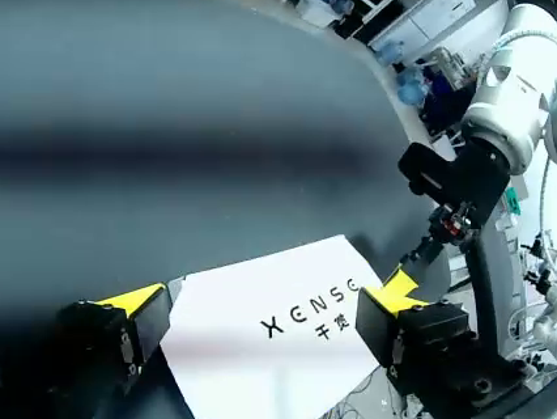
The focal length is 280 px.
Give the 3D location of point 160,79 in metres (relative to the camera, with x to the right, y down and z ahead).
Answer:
(-0.140, -0.154, 0.281)

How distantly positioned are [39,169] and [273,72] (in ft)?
1.221

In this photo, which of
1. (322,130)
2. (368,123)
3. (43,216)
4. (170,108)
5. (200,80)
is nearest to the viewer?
(43,216)

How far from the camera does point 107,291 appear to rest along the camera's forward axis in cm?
18.6

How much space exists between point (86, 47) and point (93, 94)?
8.1 centimetres

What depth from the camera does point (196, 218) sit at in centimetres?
25.7

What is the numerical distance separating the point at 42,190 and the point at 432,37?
490.4cm

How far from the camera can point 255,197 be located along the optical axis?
12.16 inches

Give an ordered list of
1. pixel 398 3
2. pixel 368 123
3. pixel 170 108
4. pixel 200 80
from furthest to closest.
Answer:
pixel 398 3
pixel 368 123
pixel 200 80
pixel 170 108

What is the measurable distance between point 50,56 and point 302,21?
2.960 meters

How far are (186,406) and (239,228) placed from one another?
18.6 centimetres

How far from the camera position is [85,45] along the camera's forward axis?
228mm

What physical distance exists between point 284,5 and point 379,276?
118.59 inches

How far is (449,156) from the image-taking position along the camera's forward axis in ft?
11.103

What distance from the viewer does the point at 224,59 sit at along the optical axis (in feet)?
1.174

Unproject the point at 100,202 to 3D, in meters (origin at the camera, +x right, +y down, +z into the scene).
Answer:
(-0.154, -0.004, 0.203)

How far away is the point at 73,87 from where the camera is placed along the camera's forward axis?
0.690 feet

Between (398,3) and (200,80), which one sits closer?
(200,80)

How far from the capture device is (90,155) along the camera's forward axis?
0.684 ft

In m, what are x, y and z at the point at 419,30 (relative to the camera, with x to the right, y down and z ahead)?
(2.155, -2.603, 3.097)

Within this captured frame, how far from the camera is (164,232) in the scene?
0.233 m

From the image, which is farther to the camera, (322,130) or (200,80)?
(322,130)

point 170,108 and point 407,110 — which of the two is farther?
point 407,110
